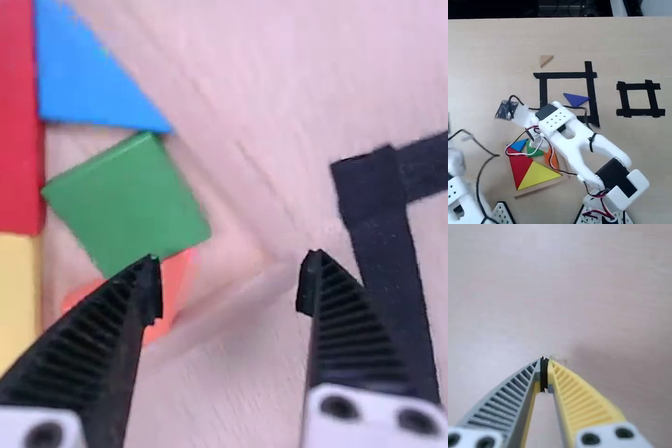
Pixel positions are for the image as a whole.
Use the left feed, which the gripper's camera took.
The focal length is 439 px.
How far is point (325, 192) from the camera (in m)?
0.133
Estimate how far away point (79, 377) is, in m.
0.086
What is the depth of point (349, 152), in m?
0.129
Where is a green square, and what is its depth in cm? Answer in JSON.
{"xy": [125, 203], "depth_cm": 12.7}
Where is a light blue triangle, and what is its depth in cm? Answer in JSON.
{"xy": [81, 77], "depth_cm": 11.3}
